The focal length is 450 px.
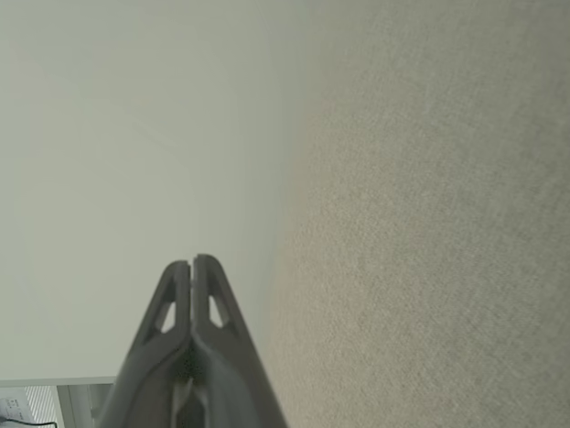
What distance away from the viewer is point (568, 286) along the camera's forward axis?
15.8 cm

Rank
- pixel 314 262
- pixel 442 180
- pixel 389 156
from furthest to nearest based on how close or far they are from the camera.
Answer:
pixel 314 262 > pixel 389 156 > pixel 442 180

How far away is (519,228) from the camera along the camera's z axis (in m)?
0.175

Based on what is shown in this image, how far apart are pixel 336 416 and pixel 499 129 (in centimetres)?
21.7

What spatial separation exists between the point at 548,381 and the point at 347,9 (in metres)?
0.251

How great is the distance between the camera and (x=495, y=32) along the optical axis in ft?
0.618

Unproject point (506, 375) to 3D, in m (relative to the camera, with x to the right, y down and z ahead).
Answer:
(0.079, 0.059, 0.179)

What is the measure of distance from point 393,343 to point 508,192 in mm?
104

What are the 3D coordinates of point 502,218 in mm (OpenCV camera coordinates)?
(77, 2, 182)

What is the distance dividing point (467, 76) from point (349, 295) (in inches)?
5.88

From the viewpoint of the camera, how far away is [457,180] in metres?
0.206

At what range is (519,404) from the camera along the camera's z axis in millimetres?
173

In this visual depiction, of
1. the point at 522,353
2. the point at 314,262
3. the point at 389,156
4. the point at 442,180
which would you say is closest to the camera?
the point at 522,353

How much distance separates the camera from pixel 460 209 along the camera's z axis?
0.203 m

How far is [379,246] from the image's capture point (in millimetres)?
265

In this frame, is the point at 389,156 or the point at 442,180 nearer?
the point at 442,180

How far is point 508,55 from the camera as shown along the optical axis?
18.2cm

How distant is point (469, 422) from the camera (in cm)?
19.5

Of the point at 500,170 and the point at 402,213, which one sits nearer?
the point at 500,170

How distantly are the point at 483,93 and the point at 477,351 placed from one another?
10.0 centimetres

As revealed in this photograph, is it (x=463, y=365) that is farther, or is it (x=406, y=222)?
(x=406, y=222)

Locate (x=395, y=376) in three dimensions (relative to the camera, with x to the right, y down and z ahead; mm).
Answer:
(56, 84, 246)

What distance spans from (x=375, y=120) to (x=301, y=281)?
174mm
